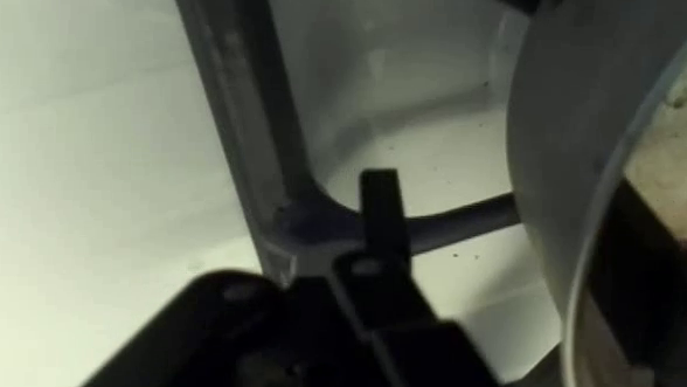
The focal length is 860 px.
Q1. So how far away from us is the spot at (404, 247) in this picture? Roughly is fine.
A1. approx. 5 in

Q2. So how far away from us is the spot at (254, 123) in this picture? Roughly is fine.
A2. approx. 8 in

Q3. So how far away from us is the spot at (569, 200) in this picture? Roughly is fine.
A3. approx. 6 in

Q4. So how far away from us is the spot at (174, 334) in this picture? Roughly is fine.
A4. approx. 4 in

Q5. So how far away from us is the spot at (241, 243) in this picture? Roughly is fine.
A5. approx. 9 in

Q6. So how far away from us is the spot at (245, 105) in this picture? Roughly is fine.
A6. approx. 8 in

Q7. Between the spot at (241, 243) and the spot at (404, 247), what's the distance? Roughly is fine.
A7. approx. 4 in

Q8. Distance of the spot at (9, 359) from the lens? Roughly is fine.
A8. approx. 9 in

